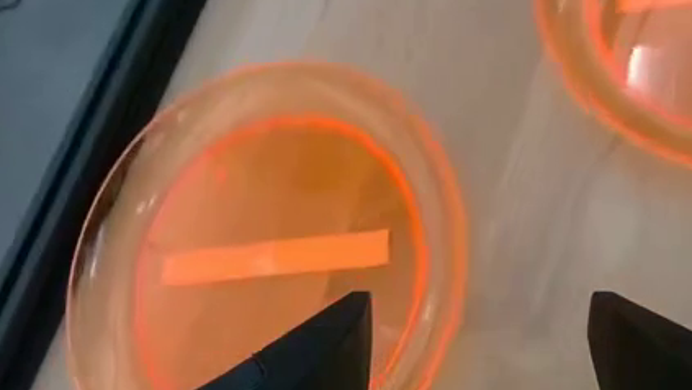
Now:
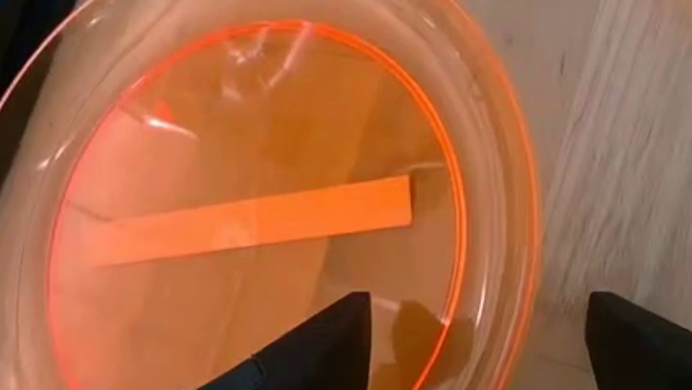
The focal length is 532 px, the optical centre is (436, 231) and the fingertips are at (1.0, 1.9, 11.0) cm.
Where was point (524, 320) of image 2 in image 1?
[453, 334]
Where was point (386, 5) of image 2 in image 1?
[375, 116]
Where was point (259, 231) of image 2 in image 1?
[282, 264]
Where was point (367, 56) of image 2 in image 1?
[362, 146]
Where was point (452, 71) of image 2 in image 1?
[416, 160]
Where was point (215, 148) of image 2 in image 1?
[255, 203]
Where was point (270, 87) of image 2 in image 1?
[296, 162]
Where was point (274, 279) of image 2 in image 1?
[290, 300]
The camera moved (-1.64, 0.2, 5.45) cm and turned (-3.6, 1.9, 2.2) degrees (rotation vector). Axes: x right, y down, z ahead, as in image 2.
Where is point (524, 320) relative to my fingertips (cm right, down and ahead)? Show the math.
Same point in image 1: (453, 334)
Lens distortion: small
With the camera's turn undone = (453, 334) rotated by (3.6, -1.9, -2.2) degrees = (439, 299)
Parallax in x = 439 - 524 = -85 px
Pixels from centre = 439 - 436 = 3 px
Depth = (focal length * move right - pixels from centre * move ahead) / parallax = (532 * (-1.64) - 3 * 5.45) / (-85) = (-872.48 - 16.35) / (-85) = -888.83 / (-85) = 10.5 cm
Right of the camera = (x - centre x) * depth / focal length = (524 - 436) * 10.5 / 532 = 1.7 cm
Down from the camera = (y - centre y) * depth / focal length = (320 - 231) * 10.5 / 532 = 1.8 cm
From the fingertips = (right, down, depth) - fingertips = (1.7, 1.8, 10.5) - (1.0, 1.9, 11.0) = (0.7, -0.1, -0.5) cm
Between the fingers? yes
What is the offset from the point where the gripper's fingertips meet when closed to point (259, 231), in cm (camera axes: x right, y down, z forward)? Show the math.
Same point in image 1: (282, 264)
Lens distortion: small
With the camera's turn undone = (282, 264) rotated by (3.6, -1.9, -2.2) degrees = (264, 237)
Parallax in y = 237 - 231 = 6 px, too small to triangulate
Estimated depth ≈ 12.9 cm
Right of the camera = (x - centre x) * depth / focal length = (259 - 436) * 12.9 / 532 = -4.3 cm
Down from the camera = (y - centre y) * depth / focal length = (231 - 231) * 12.9 / 532 = 0.0 cm
From the fingertips = (right, down, depth) - fingertips = (-4.3, 0.0, 12.9) - (1.0, 1.9, 11.0) = (-5.3, -1.9, 1.9) cm
Between the fingers? no
